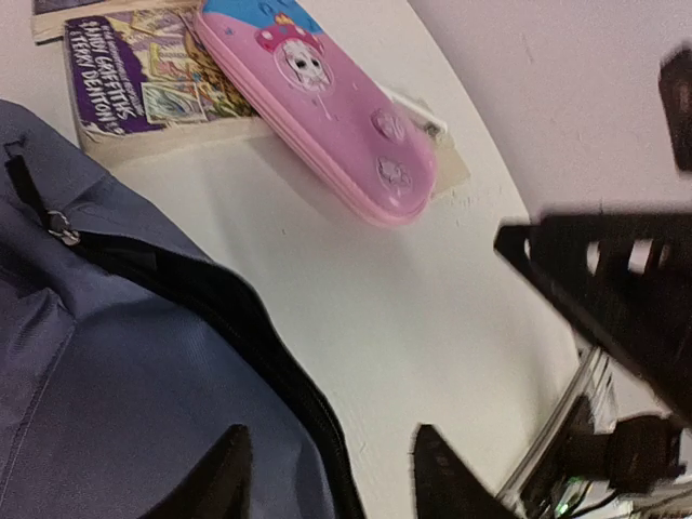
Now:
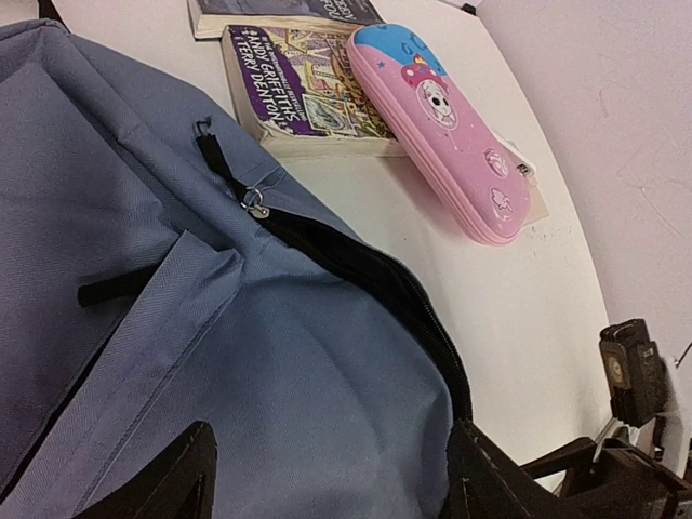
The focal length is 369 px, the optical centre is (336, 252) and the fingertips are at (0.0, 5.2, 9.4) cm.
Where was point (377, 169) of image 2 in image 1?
[244, 154]
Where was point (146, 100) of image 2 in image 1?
out of view
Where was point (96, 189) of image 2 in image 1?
out of view
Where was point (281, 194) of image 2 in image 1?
[101, 209]
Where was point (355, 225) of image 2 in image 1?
[213, 226]
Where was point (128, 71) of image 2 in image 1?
out of view
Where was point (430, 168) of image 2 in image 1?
[298, 144]
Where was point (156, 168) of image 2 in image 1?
out of view
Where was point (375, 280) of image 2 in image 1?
[212, 302]
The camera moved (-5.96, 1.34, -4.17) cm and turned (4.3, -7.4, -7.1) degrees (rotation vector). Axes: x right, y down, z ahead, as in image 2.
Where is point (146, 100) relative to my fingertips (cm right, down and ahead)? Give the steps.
Match in image 1: out of view, so can't triangulate
Estimated depth ≈ 18.8 cm
Right of the camera ≈ -11.4 cm
Down from the camera ≈ -9.2 cm
From the fingertips = (right, down, depth) - fingertips = (-11.4, -9.2, 18.8) - (0.0, 5.2, 9.4) = (-11.4, -14.4, 9.4) cm
Between the fingers? no
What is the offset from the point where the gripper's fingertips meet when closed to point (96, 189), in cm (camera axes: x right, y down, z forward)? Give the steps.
Match in image 1: out of view, so can't triangulate
Estimated depth ≈ 16.4 cm
Right of the camera ≈ -12.6 cm
Down from the camera ≈ -3.3 cm
From the fingertips = (right, down, depth) - fingertips = (-12.6, -3.3, 16.4) - (0.0, 5.2, 9.4) = (-12.6, -8.5, 7.0) cm
Between the fingers? no
